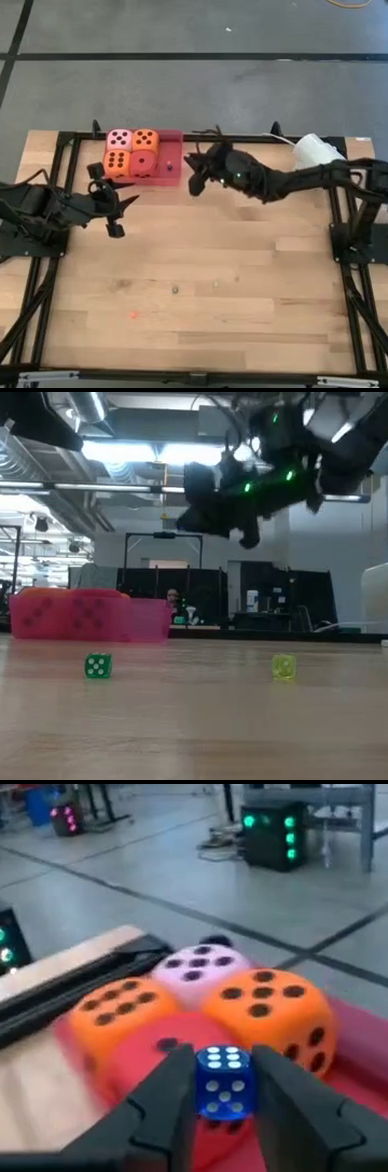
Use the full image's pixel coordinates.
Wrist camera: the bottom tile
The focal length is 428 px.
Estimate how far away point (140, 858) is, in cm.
438.6
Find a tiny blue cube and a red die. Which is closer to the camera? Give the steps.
Tiny blue cube: pixel (225, 1083), depth ≈ 10.2 cm
Red die: pixel (162, 1041), depth ≈ 29.2 cm
Comparison: 10.2 < 29.2
Answer: tiny blue cube
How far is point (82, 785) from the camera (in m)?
5.999
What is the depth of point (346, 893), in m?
2.765
